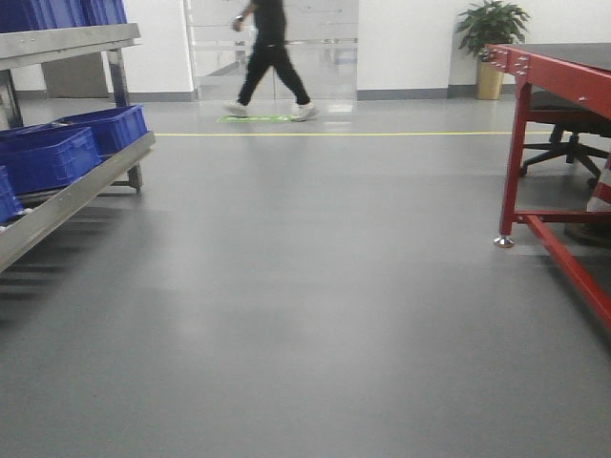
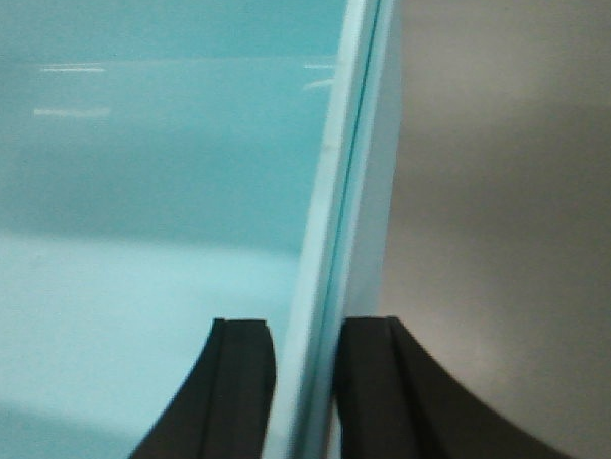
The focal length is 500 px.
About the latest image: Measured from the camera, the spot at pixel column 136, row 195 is 22.3 cm away.
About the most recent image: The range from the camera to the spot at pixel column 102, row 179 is 22.8 cm.
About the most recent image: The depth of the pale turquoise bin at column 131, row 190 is 22.4 cm.
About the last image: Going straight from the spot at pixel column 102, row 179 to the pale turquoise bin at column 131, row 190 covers 1.6 cm.
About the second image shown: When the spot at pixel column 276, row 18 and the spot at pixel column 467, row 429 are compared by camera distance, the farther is the spot at pixel column 276, row 18.
